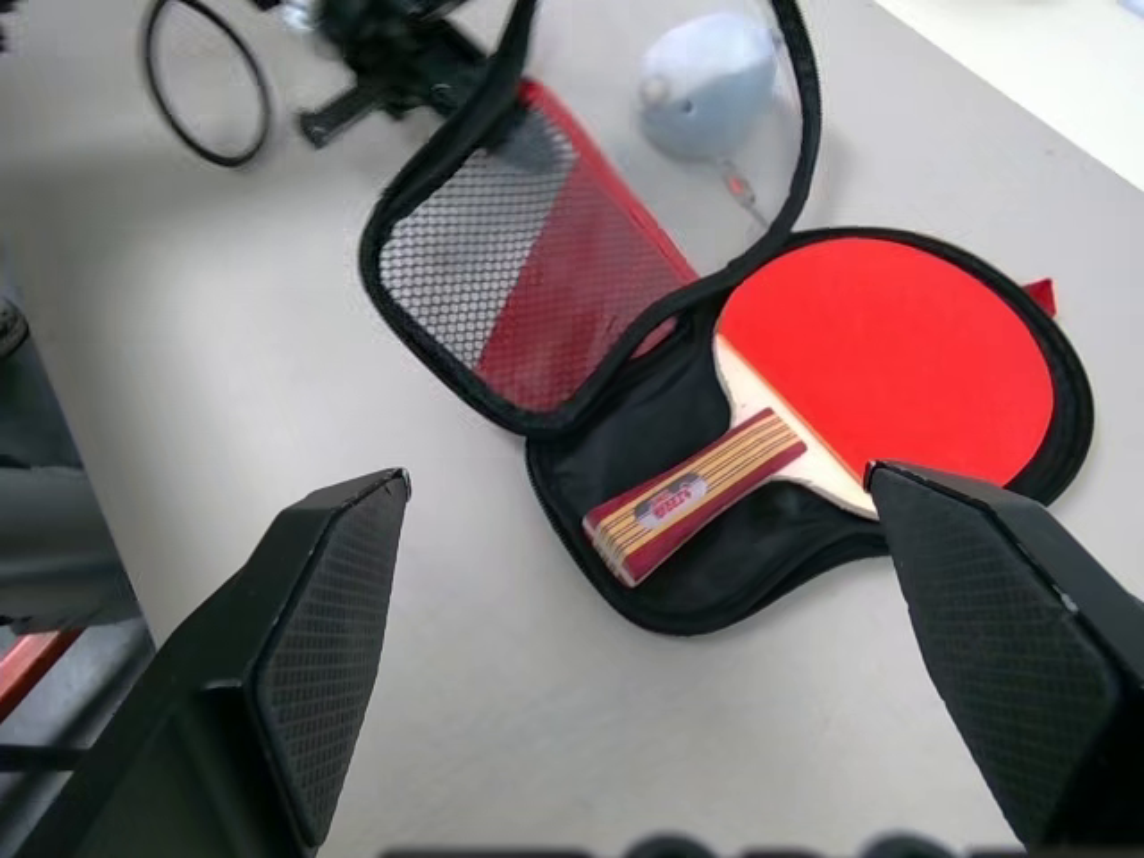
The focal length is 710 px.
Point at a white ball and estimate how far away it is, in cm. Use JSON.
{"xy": [715, 92], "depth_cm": 36.5}
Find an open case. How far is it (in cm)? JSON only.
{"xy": [680, 571], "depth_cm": 27.8}
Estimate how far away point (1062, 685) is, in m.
0.064
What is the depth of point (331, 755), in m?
0.074
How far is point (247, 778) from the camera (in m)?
0.062
